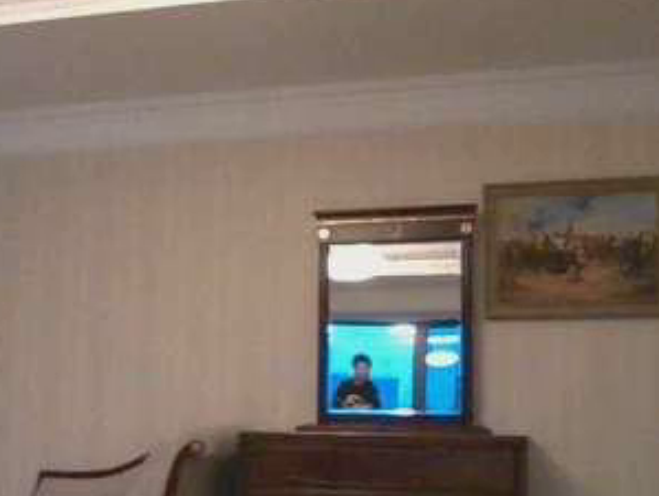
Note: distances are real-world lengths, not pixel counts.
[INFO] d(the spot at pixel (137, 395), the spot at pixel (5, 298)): 88 cm
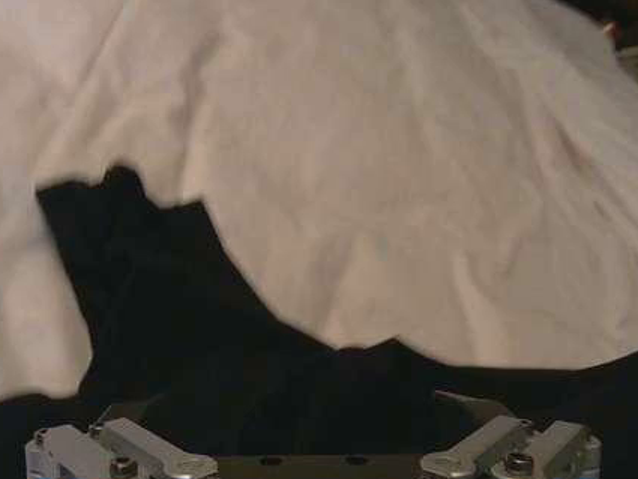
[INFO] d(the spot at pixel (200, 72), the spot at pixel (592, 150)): 75 cm
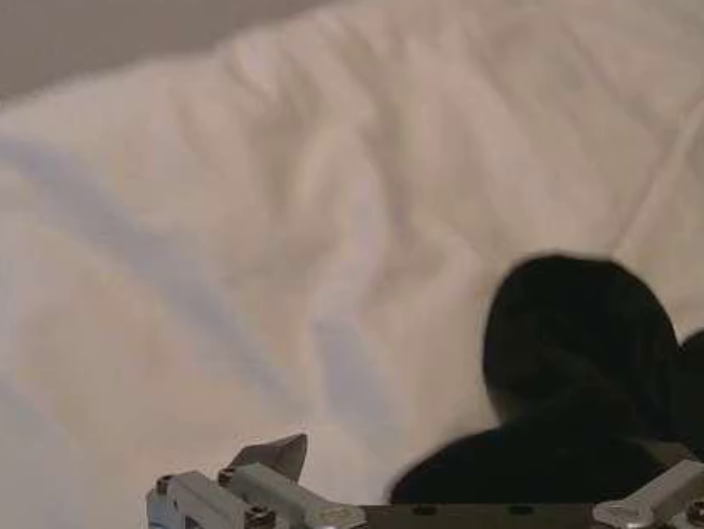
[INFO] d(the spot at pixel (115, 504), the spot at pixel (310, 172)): 19 cm
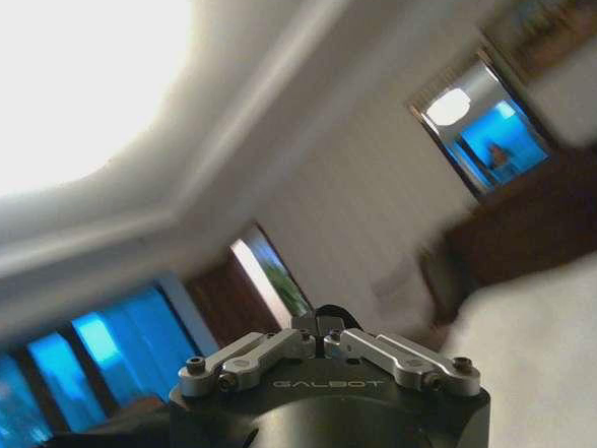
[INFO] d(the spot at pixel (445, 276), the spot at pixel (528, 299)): 184 cm
